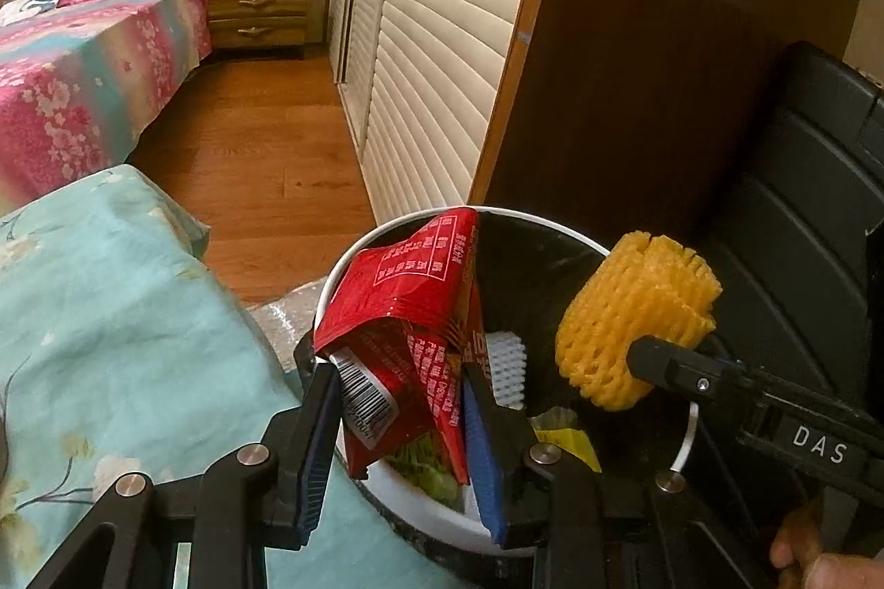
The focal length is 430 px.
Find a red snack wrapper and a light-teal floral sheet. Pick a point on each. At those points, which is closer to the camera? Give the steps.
Red snack wrapper: at (394, 322), depth: about 11.8 cm
Light-teal floral sheet: at (83, 313), depth: about 19.3 cm
Comparison: 11.8 < 19.3
Closer: red snack wrapper
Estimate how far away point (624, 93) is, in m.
0.33
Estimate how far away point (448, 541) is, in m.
0.14
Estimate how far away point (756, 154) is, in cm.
37.3
